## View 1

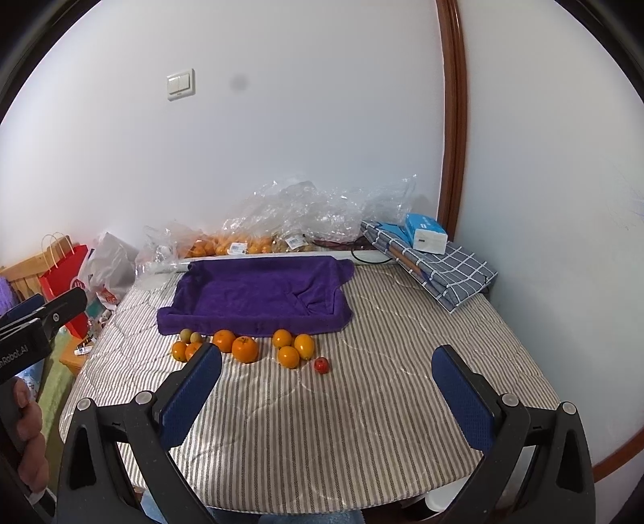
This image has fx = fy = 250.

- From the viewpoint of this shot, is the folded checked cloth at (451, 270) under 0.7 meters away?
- yep
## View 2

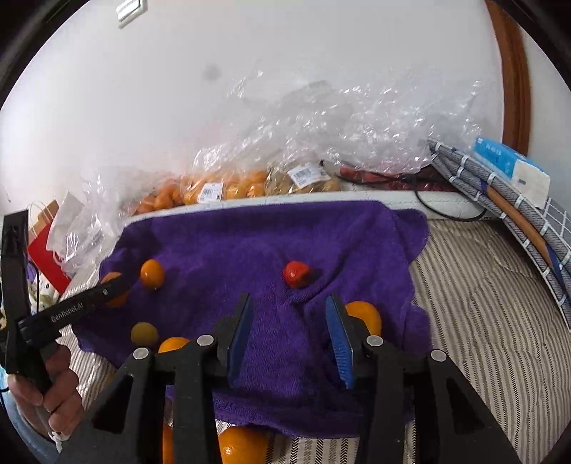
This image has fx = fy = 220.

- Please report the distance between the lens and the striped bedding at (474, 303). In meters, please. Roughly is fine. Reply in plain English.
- Roughly 0.14 meters.
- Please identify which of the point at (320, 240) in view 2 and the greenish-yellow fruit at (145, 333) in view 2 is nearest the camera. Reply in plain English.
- Pretty sure it's the greenish-yellow fruit at (145, 333) in view 2.
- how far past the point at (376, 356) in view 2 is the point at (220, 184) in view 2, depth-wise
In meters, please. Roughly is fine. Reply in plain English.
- Around 0.27 meters deeper.
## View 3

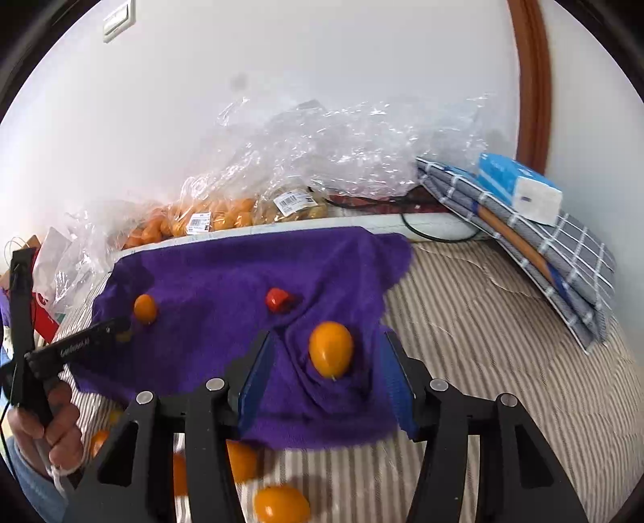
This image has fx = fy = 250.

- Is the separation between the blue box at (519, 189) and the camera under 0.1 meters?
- nope
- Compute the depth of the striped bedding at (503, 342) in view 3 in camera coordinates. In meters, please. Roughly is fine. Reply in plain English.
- 0.18 meters from the camera.
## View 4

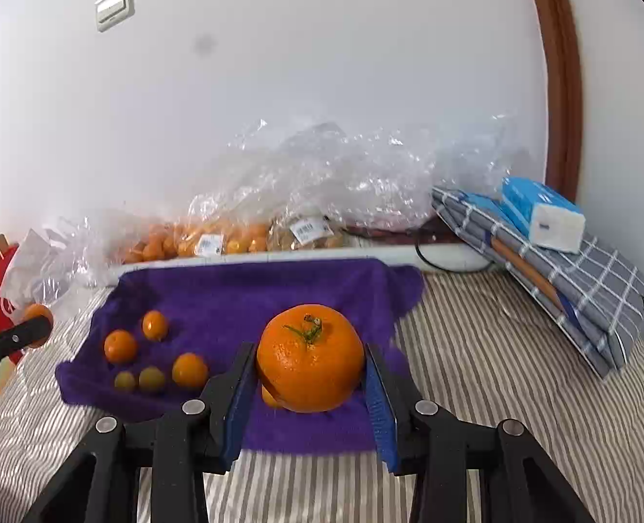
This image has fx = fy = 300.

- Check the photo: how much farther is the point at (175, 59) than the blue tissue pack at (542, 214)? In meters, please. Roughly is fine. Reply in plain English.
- by 0.09 meters
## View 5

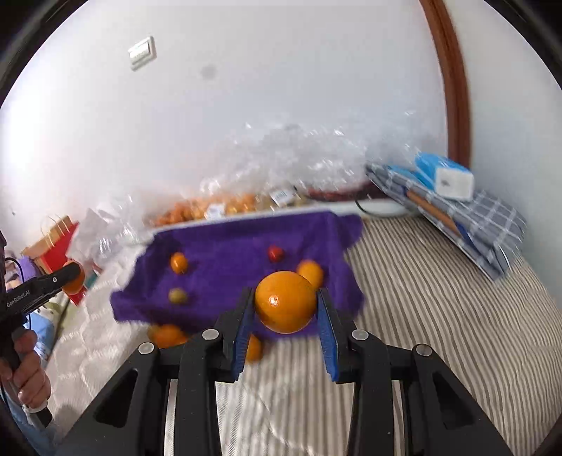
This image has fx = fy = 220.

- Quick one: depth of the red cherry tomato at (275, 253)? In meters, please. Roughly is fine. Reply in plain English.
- Somewhere near 0.30 meters.
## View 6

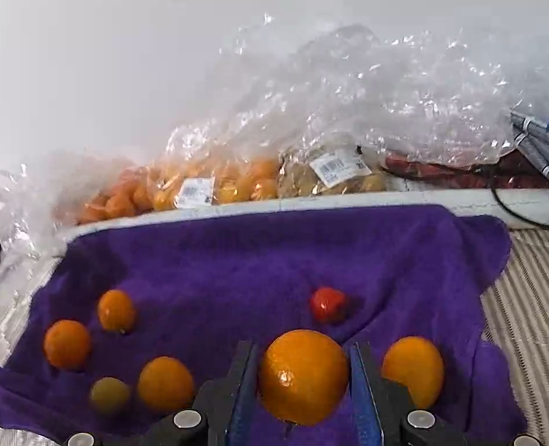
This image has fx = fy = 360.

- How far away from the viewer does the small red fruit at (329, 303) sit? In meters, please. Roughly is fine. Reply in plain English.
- I'd estimate 0.21 meters.
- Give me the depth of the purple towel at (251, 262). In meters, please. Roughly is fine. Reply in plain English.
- Its depth is about 0.29 meters.
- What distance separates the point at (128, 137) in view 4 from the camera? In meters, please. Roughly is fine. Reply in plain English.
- It's about 0.44 meters away.
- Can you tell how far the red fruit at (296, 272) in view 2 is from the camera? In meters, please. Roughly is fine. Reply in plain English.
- 0.18 meters from the camera.
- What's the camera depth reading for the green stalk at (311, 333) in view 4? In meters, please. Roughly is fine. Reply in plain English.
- 0.10 meters from the camera.
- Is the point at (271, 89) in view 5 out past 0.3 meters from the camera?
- yep
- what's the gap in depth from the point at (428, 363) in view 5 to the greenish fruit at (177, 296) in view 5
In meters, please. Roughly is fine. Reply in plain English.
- It's 0.21 meters deeper.
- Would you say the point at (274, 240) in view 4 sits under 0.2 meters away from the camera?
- nope
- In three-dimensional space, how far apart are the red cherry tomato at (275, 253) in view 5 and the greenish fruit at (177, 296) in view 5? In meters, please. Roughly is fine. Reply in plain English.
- Approximately 0.15 meters.
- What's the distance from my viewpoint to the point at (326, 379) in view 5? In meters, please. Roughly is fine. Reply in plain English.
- Approximately 0.17 meters.
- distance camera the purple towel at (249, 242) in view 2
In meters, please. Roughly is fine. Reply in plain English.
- Close to 0.25 meters.
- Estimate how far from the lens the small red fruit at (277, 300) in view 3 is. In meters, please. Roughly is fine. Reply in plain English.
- 0.22 meters from the camera.
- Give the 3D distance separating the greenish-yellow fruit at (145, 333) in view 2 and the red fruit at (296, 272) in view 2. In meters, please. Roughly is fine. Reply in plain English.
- Just about 0.15 meters.
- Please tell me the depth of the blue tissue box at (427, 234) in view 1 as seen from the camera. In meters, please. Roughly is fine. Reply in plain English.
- Maybe 0.56 meters.
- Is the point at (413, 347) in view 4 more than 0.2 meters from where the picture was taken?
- yep
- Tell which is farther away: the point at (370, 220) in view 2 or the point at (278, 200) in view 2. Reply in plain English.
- The point at (278, 200) in view 2, I'd say.
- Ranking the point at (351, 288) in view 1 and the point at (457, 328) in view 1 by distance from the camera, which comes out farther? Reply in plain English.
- I think the point at (351, 288) in view 1.
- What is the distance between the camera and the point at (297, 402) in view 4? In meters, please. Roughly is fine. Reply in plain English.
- 0.10 meters or so.
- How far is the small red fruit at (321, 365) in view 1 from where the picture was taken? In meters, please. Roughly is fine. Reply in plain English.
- Its depth is about 0.35 meters.
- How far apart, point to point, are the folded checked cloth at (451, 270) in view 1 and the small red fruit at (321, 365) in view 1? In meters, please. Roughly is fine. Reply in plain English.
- It's about 0.38 meters.
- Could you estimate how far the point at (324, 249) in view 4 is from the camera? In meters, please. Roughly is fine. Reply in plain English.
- Close to 0.37 meters.
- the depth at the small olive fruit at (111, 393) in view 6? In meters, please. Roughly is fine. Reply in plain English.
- Somewhere near 0.19 meters.
